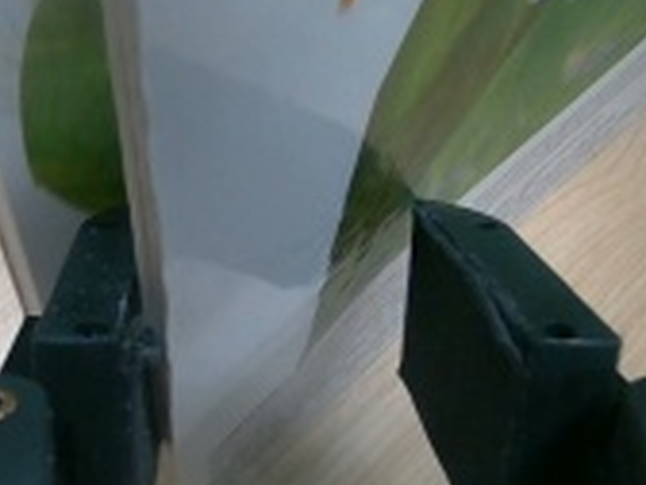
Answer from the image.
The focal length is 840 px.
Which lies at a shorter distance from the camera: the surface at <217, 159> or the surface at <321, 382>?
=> The surface at <217, 159>.
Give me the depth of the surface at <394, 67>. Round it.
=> 0.08 metres.
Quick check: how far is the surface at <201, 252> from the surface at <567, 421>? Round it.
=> 0.03 metres.
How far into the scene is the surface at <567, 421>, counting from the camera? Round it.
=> 0.07 metres.
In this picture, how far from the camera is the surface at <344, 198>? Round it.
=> 0.08 metres.
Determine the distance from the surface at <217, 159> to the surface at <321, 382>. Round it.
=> 0.06 metres.
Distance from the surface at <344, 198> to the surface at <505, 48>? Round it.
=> 0.03 metres.
